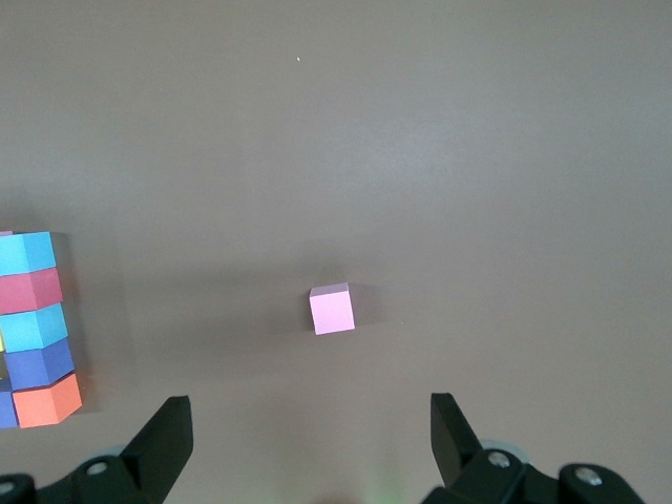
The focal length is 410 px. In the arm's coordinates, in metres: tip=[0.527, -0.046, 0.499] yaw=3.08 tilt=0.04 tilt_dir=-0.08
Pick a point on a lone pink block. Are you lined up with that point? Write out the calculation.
Lone pink block: pixel (331, 309)
Where the gripper would land: (340, 254)
Offset right in the picture ≈ -0.013 m
Offset up in the picture ≈ -0.075 m
Picture right, in the arm's axes = (cos(yaw), sin(yaw)) = (cos(3.08), sin(3.08)) = (-0.998, 0.062)
Picture up, in the arm's axes = (-sin(yaw), cos(yaw)) = (-0.062, -0.998)
Move = offset right × picture right + offset up × picture up = -0.013 × (-0.998, 0.062) + (-0.075) × (-0.062, -0.998) = (0.018, 0.074) m
Goal = tip + move = (0.527, -0.046) + (0.018, 0.074) = (0.545, 0.028) m
Length of the move = √(0.018² + 0.074²) = 0.076 m
Lined up (within 0.02 m)? 0.076 ≥ 0.02, so no
